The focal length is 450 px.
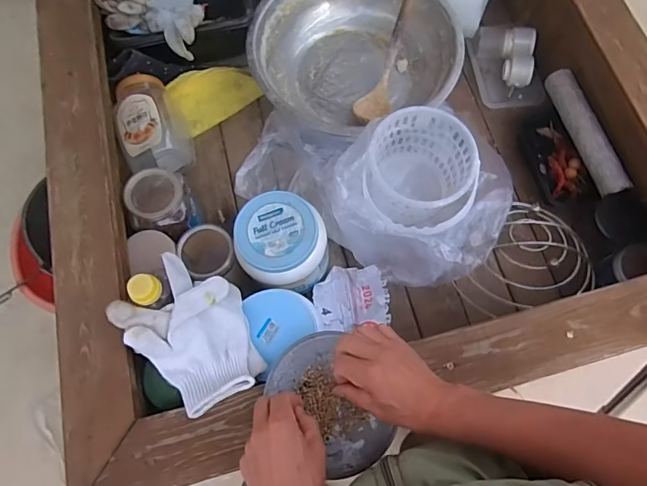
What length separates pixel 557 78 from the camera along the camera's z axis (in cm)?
77.9

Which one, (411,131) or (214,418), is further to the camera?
(411,131)

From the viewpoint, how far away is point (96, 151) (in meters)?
0.64

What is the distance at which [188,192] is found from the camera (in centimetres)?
71.5

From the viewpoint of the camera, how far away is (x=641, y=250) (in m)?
0.69

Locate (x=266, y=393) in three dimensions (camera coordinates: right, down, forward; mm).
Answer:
(-65, 172, 520)

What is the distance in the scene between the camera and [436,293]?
2.479 ft

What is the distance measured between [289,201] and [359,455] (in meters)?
0.34

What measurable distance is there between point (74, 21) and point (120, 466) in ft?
2.09

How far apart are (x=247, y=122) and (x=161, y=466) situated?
0.61 m

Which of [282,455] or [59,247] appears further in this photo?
[59,247]

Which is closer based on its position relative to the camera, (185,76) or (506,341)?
(506,341)

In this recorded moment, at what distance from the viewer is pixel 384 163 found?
0.79 meters

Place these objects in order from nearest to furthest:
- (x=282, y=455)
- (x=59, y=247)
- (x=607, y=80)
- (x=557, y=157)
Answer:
(x=282, y=455)
(x=59, y=247)
(x=607, y=80)
(x=557, y=157)

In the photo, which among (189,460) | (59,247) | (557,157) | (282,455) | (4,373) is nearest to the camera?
(282,455)

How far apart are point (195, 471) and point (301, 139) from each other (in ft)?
1.71

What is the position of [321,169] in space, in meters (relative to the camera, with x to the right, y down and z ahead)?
(-0.004, -0.127, 0.766)

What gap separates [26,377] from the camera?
4.093 ft

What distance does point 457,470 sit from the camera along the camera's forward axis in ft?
1.34

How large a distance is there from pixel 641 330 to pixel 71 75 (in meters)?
0.85

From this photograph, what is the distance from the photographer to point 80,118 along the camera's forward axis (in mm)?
651

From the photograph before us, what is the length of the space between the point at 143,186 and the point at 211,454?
417mm

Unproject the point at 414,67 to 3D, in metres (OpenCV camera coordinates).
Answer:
(0.186, -0.360, 0.900)
